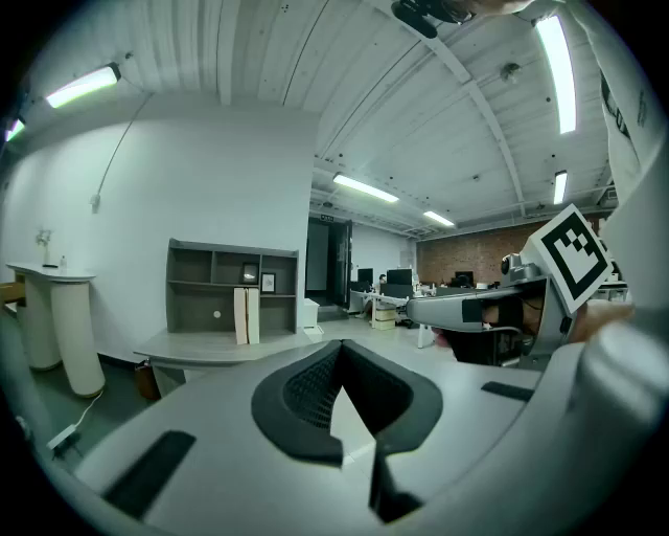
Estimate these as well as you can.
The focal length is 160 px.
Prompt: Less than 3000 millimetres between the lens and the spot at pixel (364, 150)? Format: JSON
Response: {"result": true}

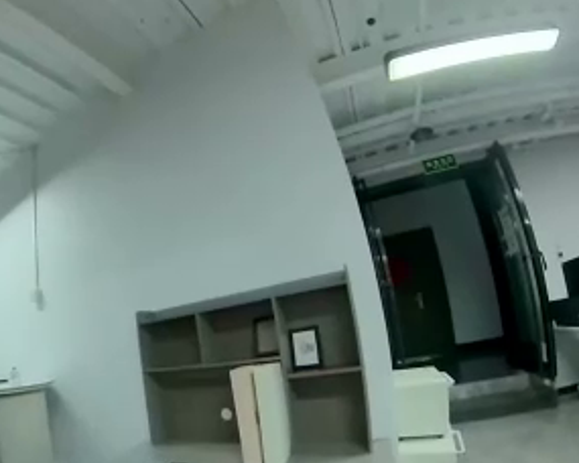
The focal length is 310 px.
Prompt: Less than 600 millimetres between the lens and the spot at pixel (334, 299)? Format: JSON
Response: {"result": false}

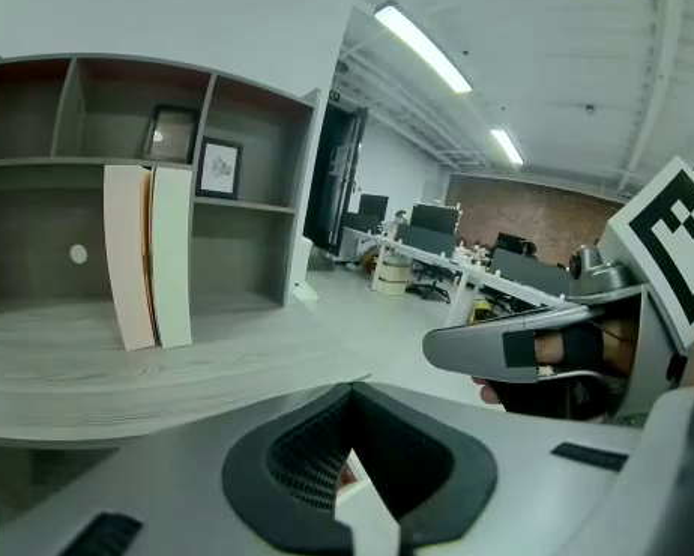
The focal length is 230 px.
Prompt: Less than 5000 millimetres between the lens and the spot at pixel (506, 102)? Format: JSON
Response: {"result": true}

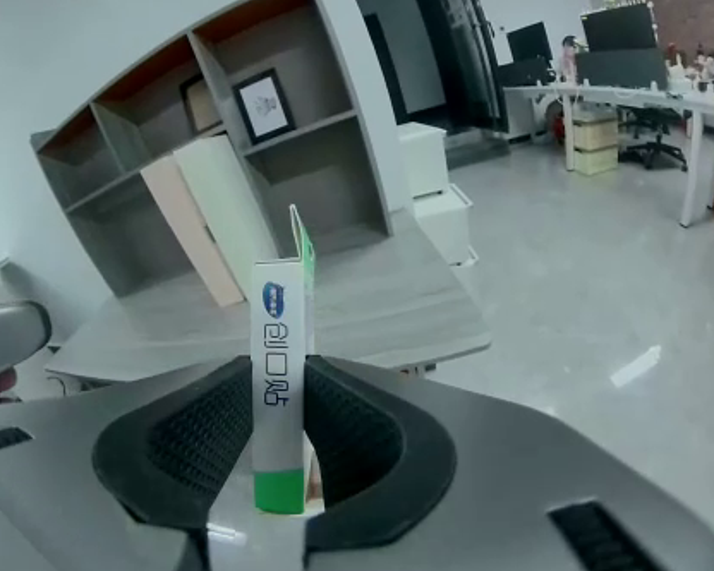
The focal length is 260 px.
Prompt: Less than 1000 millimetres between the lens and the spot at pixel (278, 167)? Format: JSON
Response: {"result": true}

